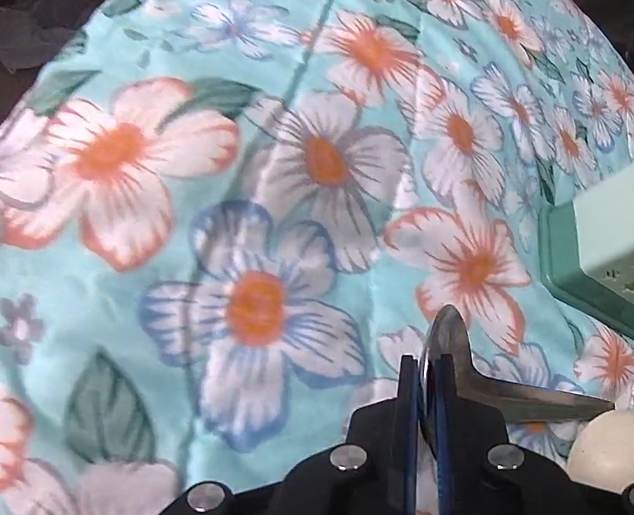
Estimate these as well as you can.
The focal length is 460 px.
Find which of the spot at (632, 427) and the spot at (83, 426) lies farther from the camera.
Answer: the spot at (632, 427)
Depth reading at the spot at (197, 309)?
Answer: around 4.8 inches
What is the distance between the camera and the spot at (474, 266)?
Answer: around 6.8 inches
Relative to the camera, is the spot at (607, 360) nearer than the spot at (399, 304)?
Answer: no
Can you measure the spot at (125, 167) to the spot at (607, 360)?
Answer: around 9.1 inches
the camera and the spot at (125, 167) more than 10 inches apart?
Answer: no
